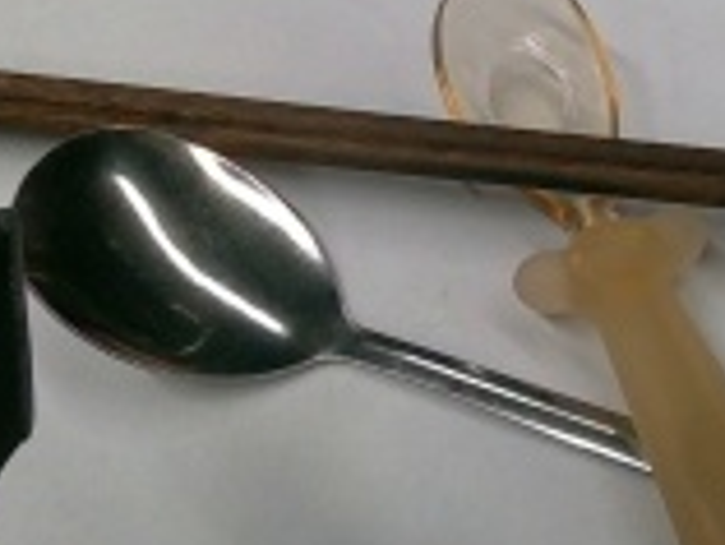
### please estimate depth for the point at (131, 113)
It's roughly 16.5 centimeters from the lens.

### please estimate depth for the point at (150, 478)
It's roughly 14.2 centimeters from the lens.

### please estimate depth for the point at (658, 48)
It's roughly 16.8 centimeters from the lens.

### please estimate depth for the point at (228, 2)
It's roughly 19.3 centimeters from the lens.

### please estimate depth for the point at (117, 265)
It's roughly 14.4 centimeters from the lens.

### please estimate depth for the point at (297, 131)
It's roughly 15.7 centimeters from the lens.

